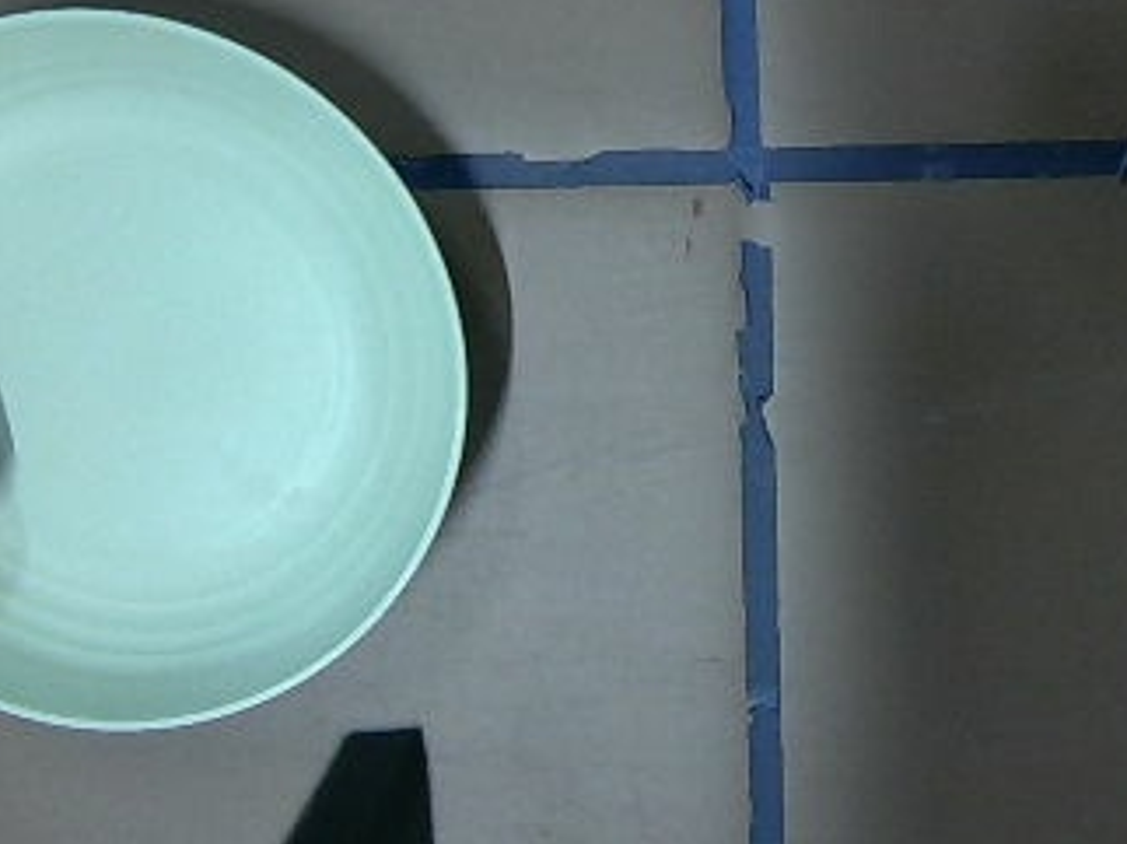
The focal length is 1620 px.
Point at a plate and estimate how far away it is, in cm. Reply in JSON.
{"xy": [169, 292], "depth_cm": 46.1}
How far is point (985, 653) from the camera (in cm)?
47.3
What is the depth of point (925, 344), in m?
0.463
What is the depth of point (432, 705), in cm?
47.9
